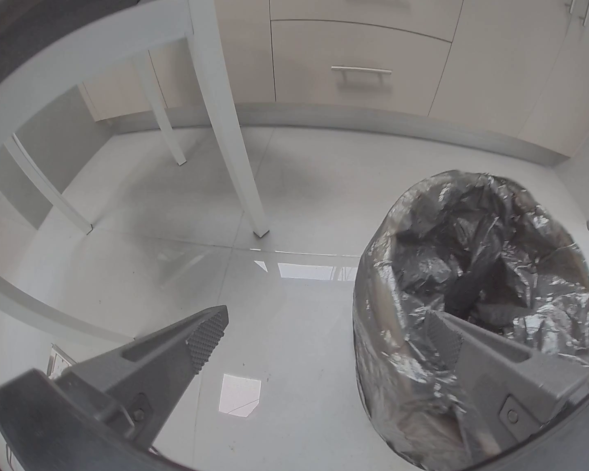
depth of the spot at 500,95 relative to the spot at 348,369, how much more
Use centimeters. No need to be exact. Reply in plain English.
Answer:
Roughly 6 cm.
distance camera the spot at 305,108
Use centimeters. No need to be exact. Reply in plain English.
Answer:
It's roughly 59 cm from the lens.
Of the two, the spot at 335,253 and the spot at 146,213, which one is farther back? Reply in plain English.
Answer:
The spot at 146,213, by depth.
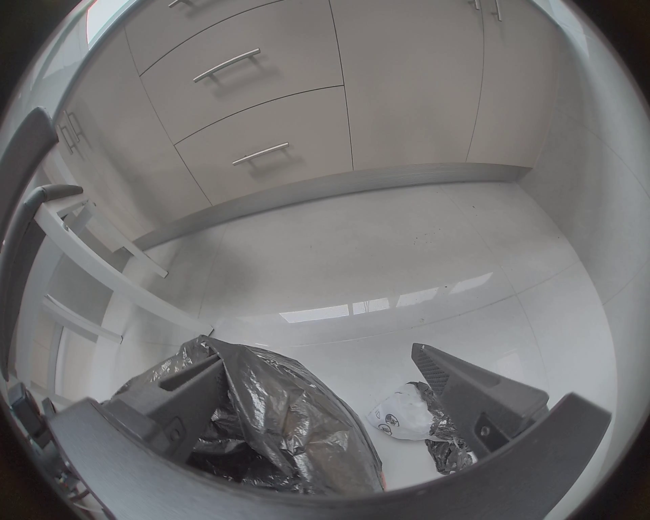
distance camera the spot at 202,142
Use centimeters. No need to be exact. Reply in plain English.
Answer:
It's roughly 34 cm from the lens.
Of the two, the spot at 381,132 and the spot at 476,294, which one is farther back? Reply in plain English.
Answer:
The spot at 381,132, by depth.
